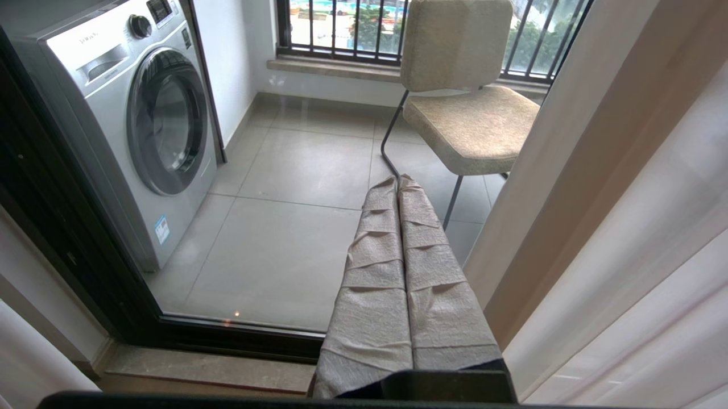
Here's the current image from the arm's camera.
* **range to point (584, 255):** 46.1 centimetres
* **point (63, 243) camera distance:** 80.0 centimetres
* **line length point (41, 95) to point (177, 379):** 76.0 centimetres
